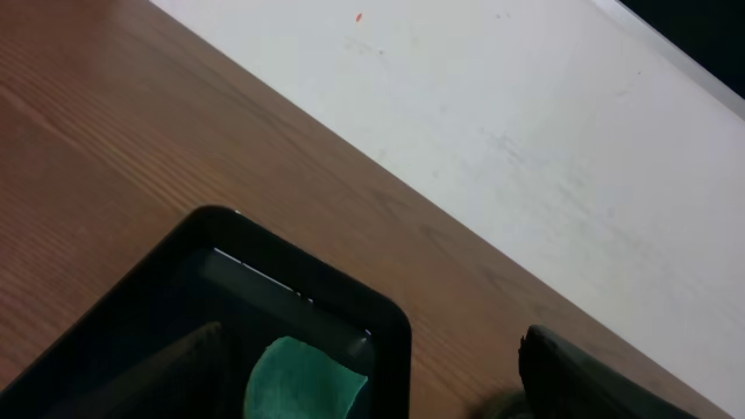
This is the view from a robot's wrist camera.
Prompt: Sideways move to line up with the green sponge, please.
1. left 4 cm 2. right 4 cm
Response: 1

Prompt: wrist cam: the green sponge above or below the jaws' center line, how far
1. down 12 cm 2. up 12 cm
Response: 1

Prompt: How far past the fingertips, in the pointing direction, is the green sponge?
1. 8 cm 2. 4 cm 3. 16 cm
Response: 1

